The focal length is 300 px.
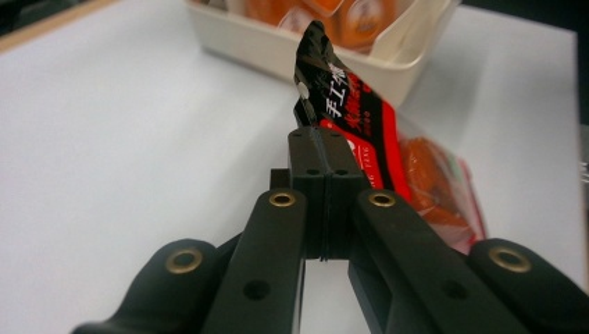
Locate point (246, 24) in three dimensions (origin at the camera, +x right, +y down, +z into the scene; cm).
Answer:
(-3.9, -11.6, 24.5)

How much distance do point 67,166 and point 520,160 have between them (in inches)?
13.22

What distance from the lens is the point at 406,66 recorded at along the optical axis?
0.679 feet

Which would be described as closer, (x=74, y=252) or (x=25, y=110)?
(x=74, y=252)

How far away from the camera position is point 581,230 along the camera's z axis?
7.58 inches

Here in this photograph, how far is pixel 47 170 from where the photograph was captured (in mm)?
211

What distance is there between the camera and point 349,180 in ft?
0.275

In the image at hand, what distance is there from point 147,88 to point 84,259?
159 millimetres

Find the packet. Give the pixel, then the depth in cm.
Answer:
(361,118), 14.8 cm

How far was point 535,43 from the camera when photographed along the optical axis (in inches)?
13.24

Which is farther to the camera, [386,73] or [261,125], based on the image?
[261,125]

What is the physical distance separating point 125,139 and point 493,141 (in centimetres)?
29.1

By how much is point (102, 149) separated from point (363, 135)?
19.5 cm

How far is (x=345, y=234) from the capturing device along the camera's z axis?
8.8 cm

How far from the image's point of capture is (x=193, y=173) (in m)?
0.213

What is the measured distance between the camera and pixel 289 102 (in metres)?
0.264

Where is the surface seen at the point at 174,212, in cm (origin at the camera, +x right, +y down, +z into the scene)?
(-7.7, 2.9, 19.3)

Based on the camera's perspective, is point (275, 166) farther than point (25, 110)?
No
